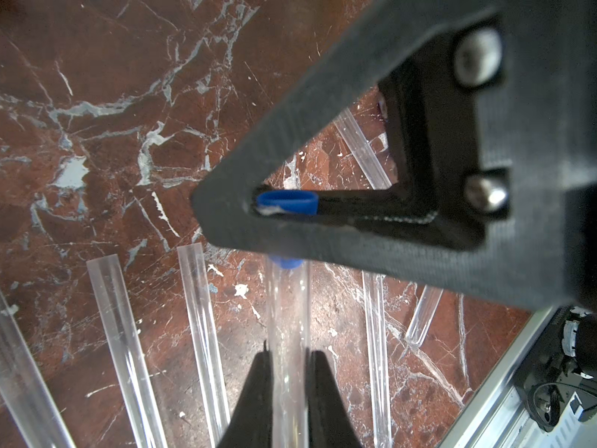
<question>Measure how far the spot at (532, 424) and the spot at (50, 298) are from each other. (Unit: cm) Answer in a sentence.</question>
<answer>The real-world distance between the spot at (532, 424) and the spot at (50, 298) is approximately 45.1 cm.</answer>
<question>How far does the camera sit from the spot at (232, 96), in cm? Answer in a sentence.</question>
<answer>In camera coordinates, the spot at (232, 96) has a depth of 18.4 cm.</answer>
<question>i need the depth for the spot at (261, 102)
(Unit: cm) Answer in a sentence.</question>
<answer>From where the picture was taken, the spot at (261, 102) is about 19.2 cm away.</answer>
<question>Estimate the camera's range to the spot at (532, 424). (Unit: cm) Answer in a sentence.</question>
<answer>The camera sees the spot at (532, 424) at a depth of 28.0 cm.</answer>
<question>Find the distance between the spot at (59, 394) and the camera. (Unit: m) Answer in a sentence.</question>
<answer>The depth of the spot at (59, 394) is 0.141 m.</answer>
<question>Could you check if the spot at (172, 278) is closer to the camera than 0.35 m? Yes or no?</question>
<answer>Yes</answer>
